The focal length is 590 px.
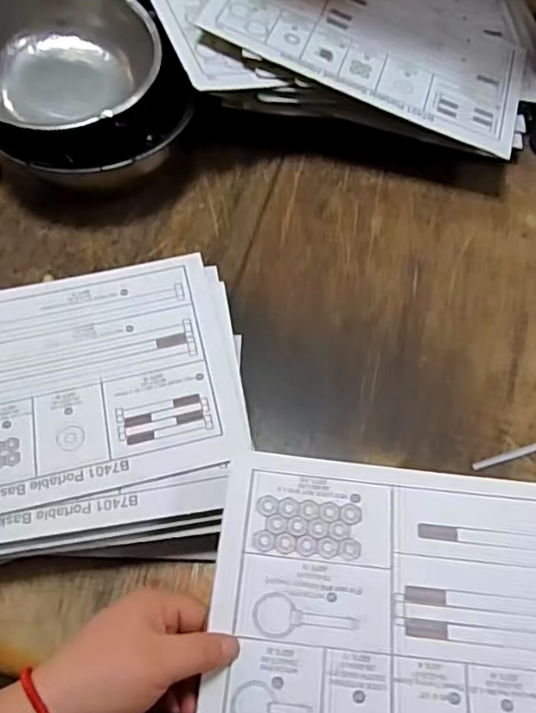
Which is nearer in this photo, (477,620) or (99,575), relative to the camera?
(477,620)

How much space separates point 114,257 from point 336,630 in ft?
1.532

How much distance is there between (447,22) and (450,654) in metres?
0.771

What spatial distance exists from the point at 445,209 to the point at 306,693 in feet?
1.832

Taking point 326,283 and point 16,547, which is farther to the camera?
point 326,283

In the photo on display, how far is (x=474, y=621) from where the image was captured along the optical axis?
0.377 metres

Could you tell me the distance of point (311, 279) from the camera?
65.5 centimetres

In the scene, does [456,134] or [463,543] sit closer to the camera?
[463,543]

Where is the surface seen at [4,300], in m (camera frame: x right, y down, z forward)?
(-0.250, -0.051, 0.566)

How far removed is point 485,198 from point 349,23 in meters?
0.271

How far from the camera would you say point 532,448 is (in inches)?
21.66

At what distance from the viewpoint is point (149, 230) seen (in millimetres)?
692

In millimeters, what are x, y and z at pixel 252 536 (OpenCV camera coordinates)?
(-11, 125, 401)

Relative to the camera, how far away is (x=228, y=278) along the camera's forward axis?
654 mm

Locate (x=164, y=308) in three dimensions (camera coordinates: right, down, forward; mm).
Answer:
(-97, -44, 559)

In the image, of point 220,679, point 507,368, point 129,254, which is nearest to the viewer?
point 220,679

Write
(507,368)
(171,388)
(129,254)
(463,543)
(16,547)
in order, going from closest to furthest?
1. (463,543)
2. (16,547)
3. (171,388)
4. (507,368)
5. (129,254)

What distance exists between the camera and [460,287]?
64.7cm

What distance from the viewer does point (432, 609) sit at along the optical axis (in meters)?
0.381

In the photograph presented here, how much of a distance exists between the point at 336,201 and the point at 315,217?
0.036 meters

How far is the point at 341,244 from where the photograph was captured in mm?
680

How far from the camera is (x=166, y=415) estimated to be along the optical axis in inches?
19.67

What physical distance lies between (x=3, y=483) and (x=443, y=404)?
1.312 ft
